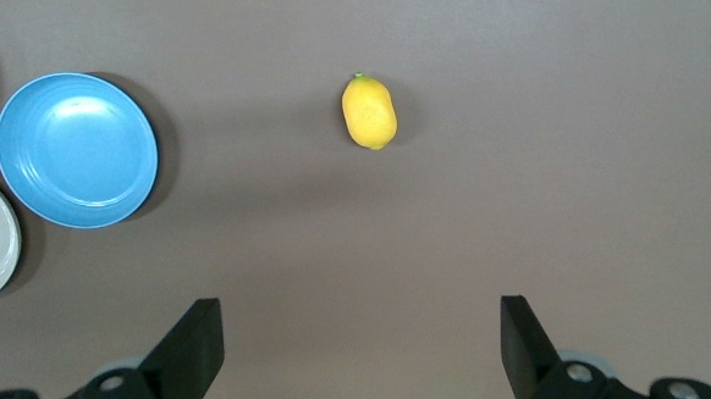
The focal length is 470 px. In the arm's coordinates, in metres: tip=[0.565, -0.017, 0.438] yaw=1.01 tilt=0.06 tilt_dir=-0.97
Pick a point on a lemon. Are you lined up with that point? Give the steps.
Lemon: at (368, 107)
Spot straight below the gripper: (388, 125)
Gap right in the picture ≈ -0.023 m
Gap up in the picture ≈ 0.022 m
Picture right, in the arm's axes = (cos(yaw), sin(yaw)) = (cos(1.01), sin(1.01)) = (0.532, 0.847)
Picture up, in the arm's axes = (-sin(yaw), cos(yaw)) = (-0.847, 0.532)
Move = gap right × picture right + gap up × picture up = -0.023 × (0.532, 0.847) + 0.022 × (-0.847, 0.532) = (-0.031, -0.008) m
Goal = tip + move = (0.565, -0.017) + (-0.031, -0.008) = (0.534, -0.025) m
Length of the move = √((-0.031)² + (-0.008)²) = 0.032 m
Lined up (within 0.02 m)? 0.032 ≥ 0.02, so no
